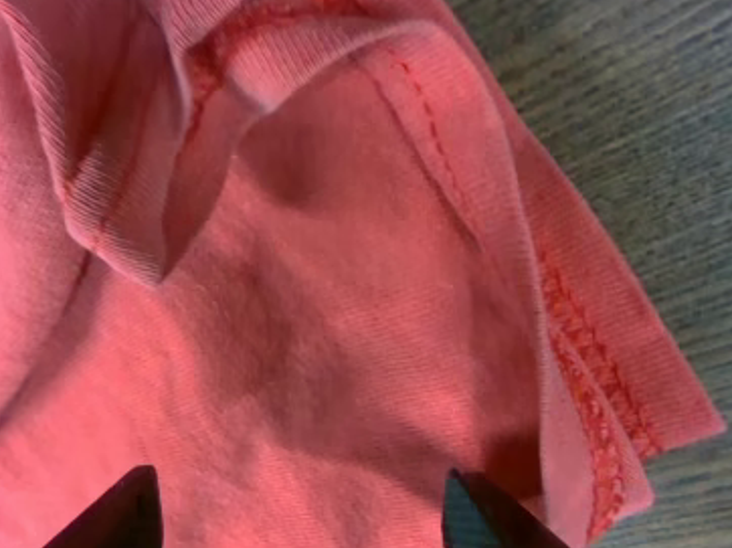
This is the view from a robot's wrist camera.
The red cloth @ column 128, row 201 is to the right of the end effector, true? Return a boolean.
False

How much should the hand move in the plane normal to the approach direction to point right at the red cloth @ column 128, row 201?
The gripper should go 2.7 cm left and 3.9 cm up.

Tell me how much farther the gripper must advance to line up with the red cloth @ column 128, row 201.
Looks like 1.7 cm.

